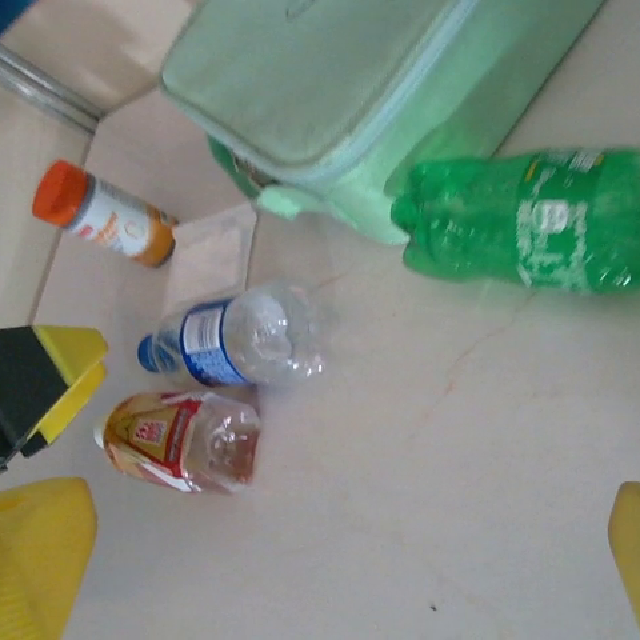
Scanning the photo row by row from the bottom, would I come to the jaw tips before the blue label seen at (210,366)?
yes
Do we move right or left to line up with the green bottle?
right
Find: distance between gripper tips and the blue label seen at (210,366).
234 millimetres
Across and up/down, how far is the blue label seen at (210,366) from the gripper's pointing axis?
left 84 millimetres, down 93 millimetres
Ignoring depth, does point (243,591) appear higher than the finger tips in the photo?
no
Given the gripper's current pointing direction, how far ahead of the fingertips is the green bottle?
121 millimetres
